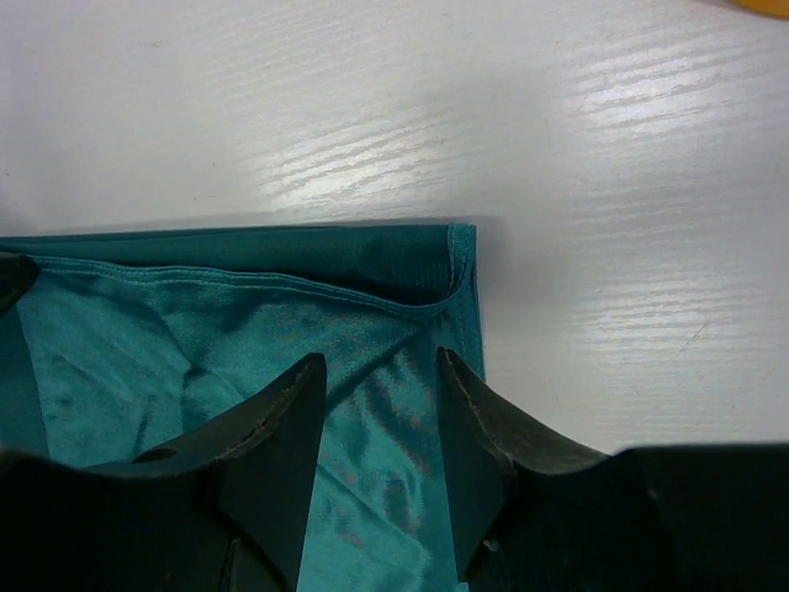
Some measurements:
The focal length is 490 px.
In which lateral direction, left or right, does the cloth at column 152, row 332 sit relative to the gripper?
Left.
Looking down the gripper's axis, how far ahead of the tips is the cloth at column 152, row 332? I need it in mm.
~49 millimetres.
